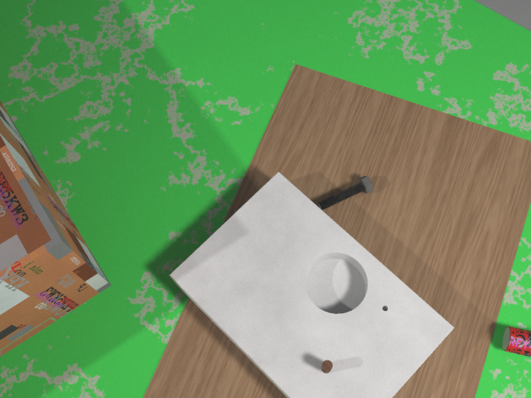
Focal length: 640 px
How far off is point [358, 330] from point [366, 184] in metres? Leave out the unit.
0.119
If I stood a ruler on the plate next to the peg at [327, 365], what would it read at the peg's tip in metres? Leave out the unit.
0.016
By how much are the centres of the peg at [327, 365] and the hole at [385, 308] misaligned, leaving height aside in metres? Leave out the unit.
0.060
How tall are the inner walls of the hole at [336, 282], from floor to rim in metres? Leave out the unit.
0.016
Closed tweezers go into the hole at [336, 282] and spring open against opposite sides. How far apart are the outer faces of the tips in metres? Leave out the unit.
0.046
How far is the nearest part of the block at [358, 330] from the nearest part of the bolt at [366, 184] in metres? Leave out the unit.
0.005
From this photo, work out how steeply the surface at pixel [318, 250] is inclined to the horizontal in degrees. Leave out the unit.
0
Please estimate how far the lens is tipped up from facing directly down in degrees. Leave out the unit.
21
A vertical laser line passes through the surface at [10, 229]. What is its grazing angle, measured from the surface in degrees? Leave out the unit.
90
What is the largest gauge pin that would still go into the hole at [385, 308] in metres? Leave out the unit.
0.004
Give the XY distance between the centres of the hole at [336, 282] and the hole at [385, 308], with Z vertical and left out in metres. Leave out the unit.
0.039
